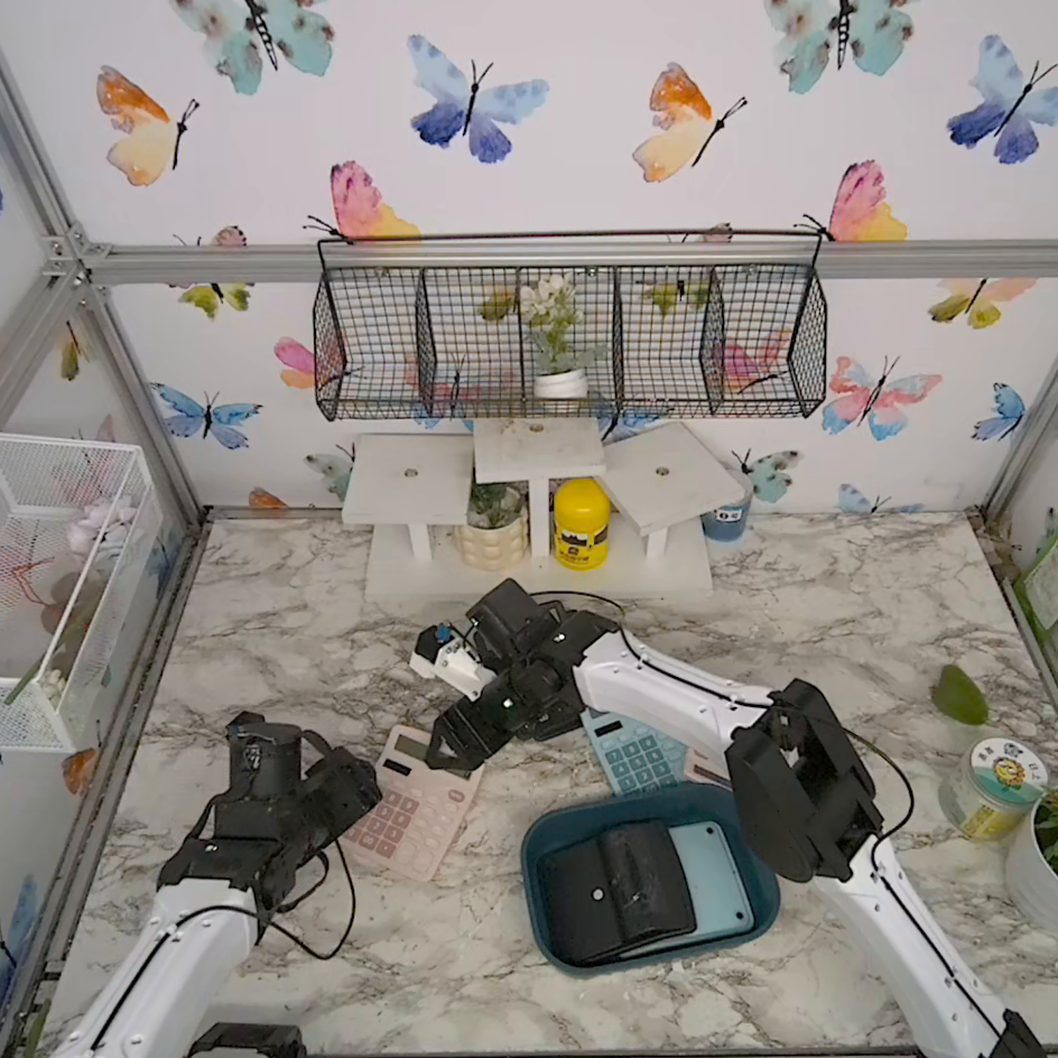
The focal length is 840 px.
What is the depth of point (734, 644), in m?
1.089
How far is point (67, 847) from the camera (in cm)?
96.6
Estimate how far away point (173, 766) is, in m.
0.986
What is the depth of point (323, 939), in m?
0.858
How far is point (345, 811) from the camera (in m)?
0.784
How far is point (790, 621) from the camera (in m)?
1.116
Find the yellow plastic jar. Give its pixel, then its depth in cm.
(582, 509), 107.2 cm
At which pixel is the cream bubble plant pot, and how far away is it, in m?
(494, 535), 1.100 m
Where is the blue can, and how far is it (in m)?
(727, 523), 1.168 m
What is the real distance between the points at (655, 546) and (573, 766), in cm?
33.6
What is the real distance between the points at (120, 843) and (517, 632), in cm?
50.9
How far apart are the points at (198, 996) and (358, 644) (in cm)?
59.5
